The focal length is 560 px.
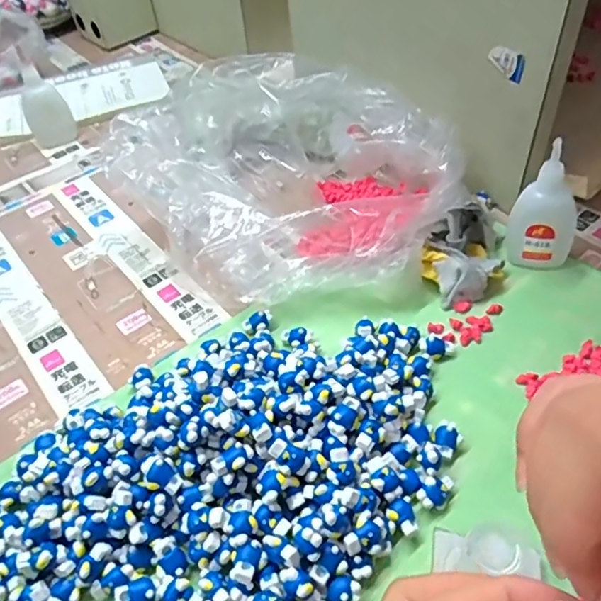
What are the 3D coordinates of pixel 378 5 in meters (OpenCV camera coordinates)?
(0.067, -0.255, 0.481)

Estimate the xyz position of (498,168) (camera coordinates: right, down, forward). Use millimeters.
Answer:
(158, -105, 444)

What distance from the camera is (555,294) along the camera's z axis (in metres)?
0.40

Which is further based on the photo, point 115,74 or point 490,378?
point 115,74

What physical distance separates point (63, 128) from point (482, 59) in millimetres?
430

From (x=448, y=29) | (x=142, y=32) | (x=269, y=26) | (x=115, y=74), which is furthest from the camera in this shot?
(x=142, y=32)

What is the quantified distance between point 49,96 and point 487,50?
0.43m

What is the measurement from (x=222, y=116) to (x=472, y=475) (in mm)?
367

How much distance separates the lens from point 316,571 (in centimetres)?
26.5

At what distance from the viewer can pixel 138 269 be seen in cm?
45.5

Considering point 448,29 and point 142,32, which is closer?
point 448,29

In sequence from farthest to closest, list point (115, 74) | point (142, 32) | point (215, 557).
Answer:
point (142, 32) > point (115, 74) > point (215, 557)

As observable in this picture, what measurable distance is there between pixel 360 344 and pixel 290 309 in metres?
0.07

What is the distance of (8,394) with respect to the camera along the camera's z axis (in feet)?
1.24

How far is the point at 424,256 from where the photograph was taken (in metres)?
0.41

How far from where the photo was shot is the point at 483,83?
1.385ft

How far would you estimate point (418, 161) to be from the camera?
0.46 metres

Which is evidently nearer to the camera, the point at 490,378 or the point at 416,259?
the point at 490,378

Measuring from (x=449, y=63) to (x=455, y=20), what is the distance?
0.03 meters

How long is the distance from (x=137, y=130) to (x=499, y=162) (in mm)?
282

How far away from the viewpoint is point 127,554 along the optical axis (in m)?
0.28

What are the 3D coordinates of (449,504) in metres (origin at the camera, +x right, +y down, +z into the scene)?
(0.080, 0.109, 0.298)

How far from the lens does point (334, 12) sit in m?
0.52
